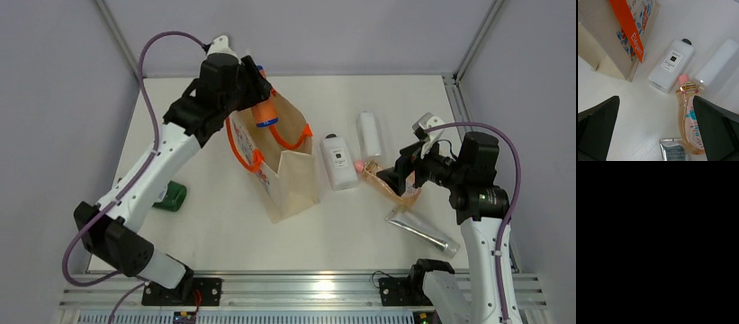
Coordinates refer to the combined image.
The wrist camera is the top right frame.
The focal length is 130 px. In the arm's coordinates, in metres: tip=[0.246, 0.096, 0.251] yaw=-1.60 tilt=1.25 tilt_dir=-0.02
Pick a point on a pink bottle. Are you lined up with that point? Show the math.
Pink bottle: at (691, 124)
Going straight down, the gripper lands at: (660, 120)
Error right in the image ≈ 0.074 m
Error up in the image ≈ -0.015 m
Image right, in the arm's axes = (cos(yaw), sin(yaw)) = (cos(-1.60), sin(-1.60)) = (-0.029, -1.000)
Image up, in the arm's axes = (-sin(yaw), cos(yaw)) = (1.000, -0.029)
Move = error right × image right + error up × image up = 0.074 × (-0.029, -1.000) + (-0.015) × (1.000, -0.029) = (-0.017, -0.074) m
New position = tip + move = (0.246, 0.096) + (-0.017, -0.074) = (0.229, 0.022) m
Distance to move = √((-0.017)² + (-0.074)²) = 0.076 m
Lined up (within 0.02 m)? 0.076 ≥ 0.02, so no
